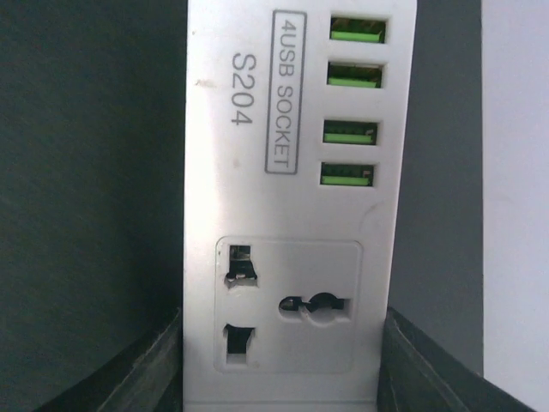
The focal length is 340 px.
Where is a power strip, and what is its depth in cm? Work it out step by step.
Location: (298, 83)
Endpoints: (184, 204), (396, 207)
Span in pixels = sqrt((396 - 184)**2 + (207 - 204)**2) = 212 px
Physical span ~ 4.8 cm
Distance = focal length * physical span / span in pixels = 340 * 4.8 / 212 = 7.7 cm
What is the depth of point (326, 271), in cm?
7.7
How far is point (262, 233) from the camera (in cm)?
7.5
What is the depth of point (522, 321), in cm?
25.9
